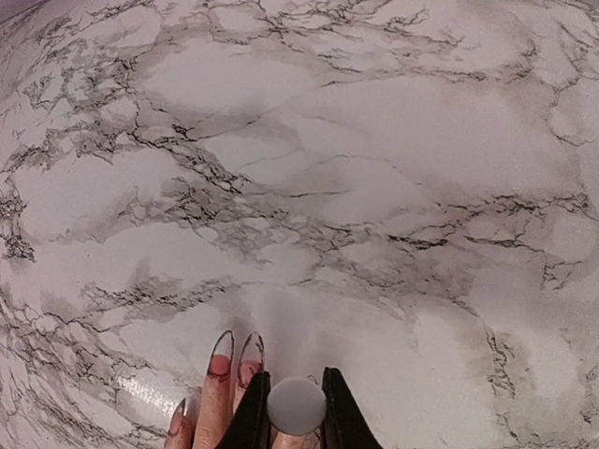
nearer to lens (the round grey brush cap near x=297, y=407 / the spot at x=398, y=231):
round grey brush cap near x=297, y=407
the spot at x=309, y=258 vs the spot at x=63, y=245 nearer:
spot at x=309, y=258
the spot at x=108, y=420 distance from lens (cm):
18.0
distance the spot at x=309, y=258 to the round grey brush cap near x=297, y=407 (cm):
9.7
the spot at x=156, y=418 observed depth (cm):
17.1
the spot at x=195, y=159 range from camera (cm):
18.9
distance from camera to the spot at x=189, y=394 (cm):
16.8
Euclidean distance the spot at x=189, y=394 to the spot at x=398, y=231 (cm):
15.1
